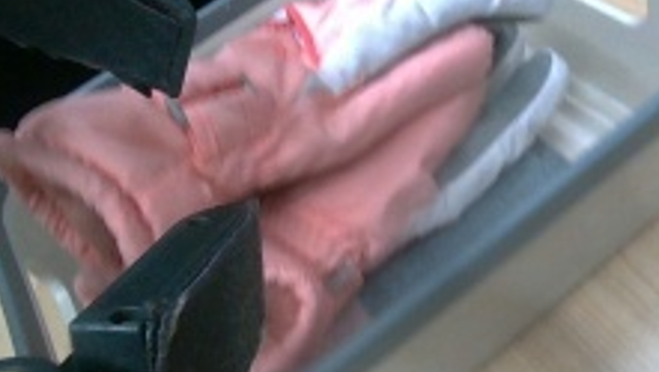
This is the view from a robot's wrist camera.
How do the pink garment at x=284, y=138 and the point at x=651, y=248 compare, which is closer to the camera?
pink garment at x=284, y=138
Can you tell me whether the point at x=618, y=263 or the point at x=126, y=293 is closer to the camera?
point at x=126, y=293
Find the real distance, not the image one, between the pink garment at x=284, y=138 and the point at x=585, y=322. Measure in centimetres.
13.9
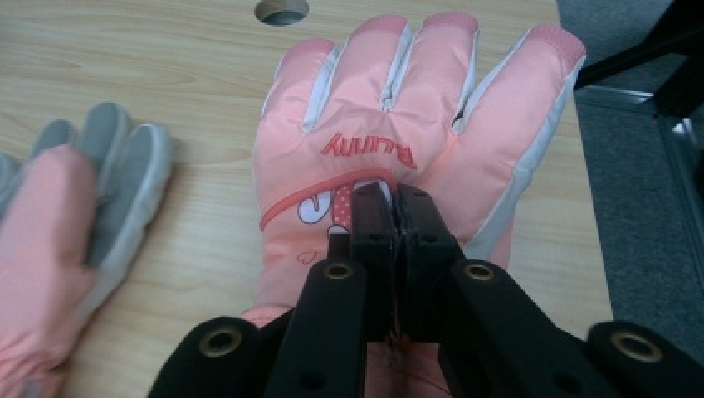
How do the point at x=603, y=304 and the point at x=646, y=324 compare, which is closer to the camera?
point at x=603, y=304
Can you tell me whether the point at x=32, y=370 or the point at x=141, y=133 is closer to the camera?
point at x=32, y=370
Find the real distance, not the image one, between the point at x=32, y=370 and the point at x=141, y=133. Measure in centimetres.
12.8
